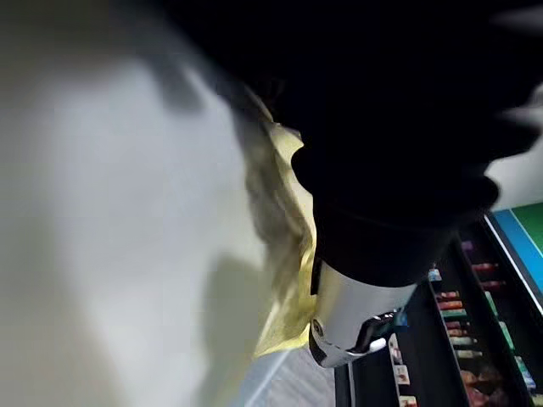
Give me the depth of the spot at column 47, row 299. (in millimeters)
72 mm.
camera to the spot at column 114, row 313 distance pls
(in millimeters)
83 mm.
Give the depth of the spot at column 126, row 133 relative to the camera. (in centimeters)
6.1 cm.
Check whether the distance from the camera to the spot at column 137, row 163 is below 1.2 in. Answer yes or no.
No.
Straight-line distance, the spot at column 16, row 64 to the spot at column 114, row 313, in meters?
0.076 m.
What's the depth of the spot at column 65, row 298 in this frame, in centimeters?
7.5 cm.
